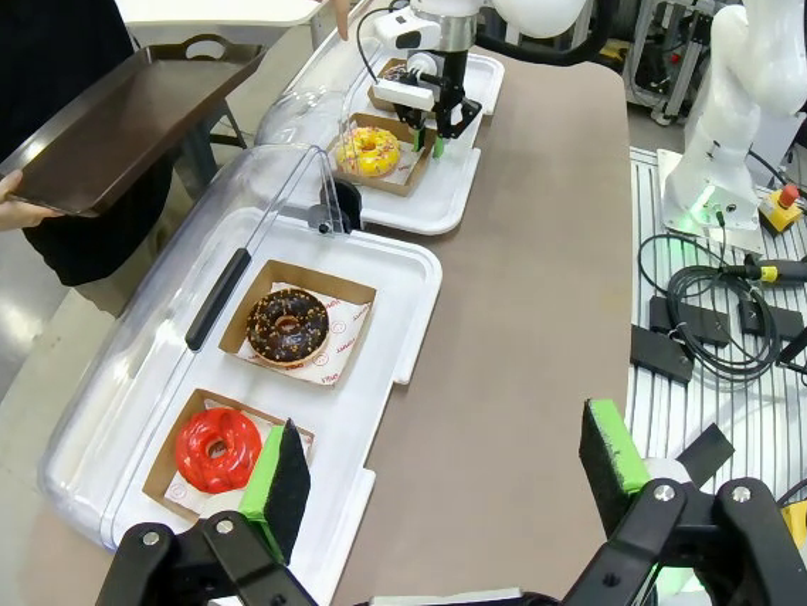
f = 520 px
The distance of the tray near (165, 87) from the chocolate donut near (288, 322) is about 317 millimetres.
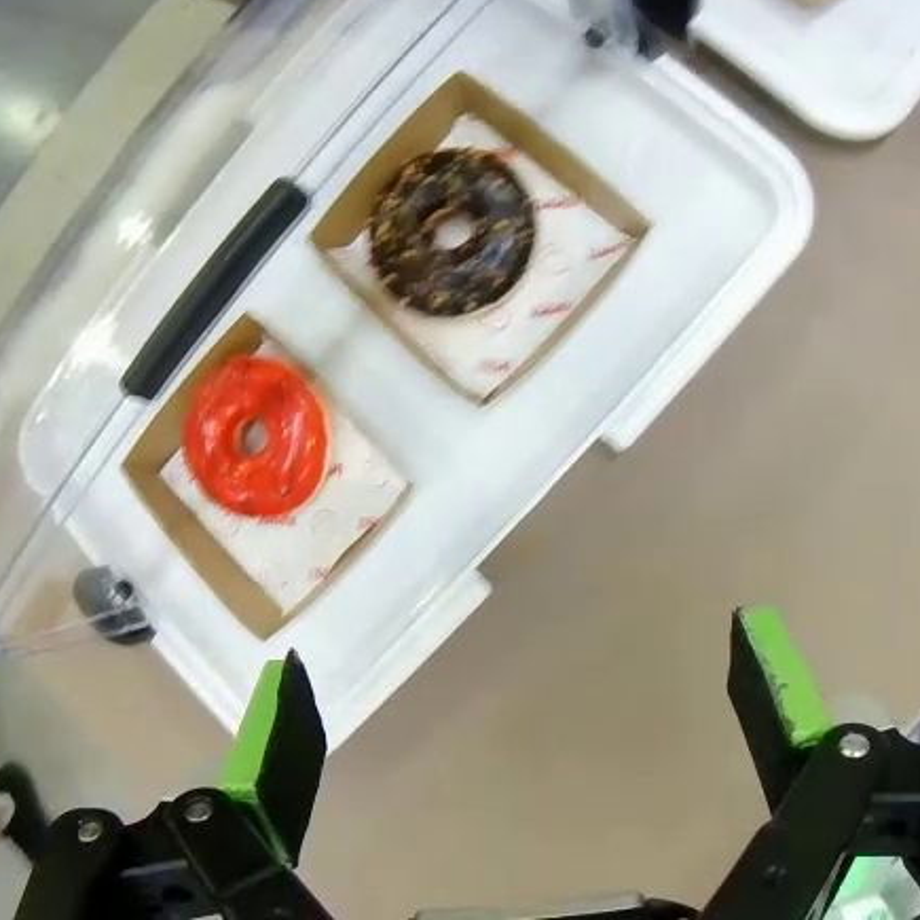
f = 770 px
The distance of the dark donut near (443, 185) from the red-glazed donut near (250, 474) is about 189 millimetres.
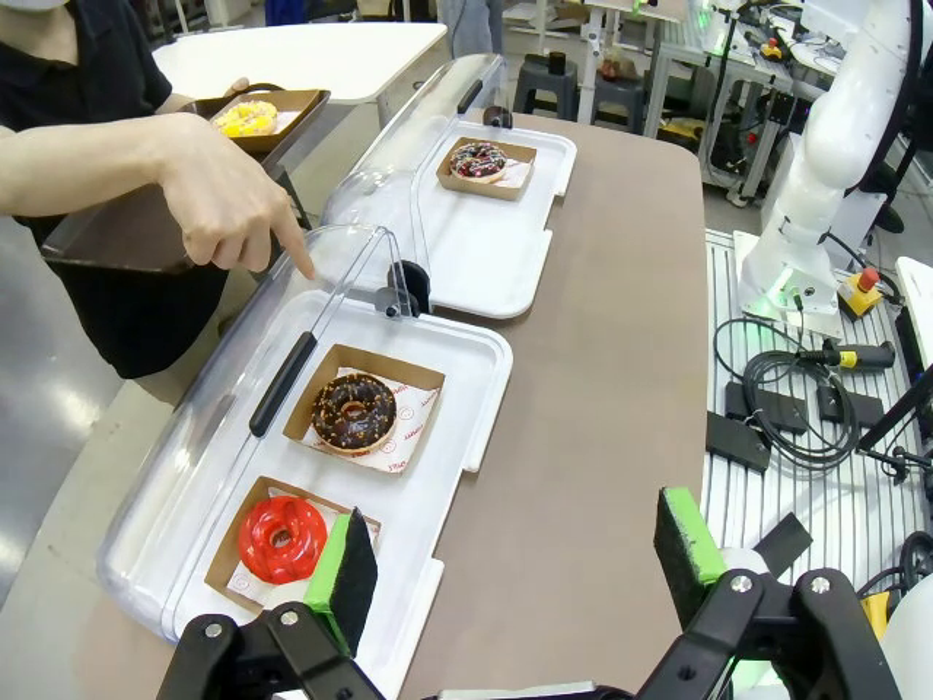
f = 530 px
The distance of the cardboard box near (522, 153) from the chocolate donut near (354, 407) is about 557 millimetres.
